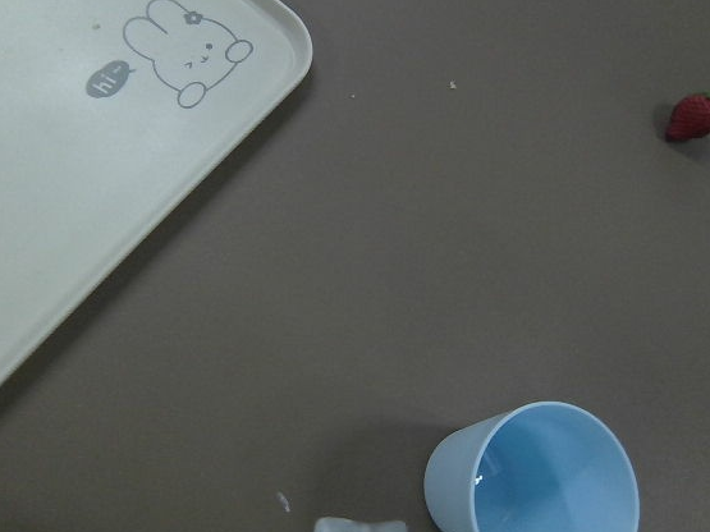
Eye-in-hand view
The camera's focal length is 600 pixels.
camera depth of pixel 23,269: 29.3 cm
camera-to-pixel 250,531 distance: 28.7 cm
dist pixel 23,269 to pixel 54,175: 5.1 cm
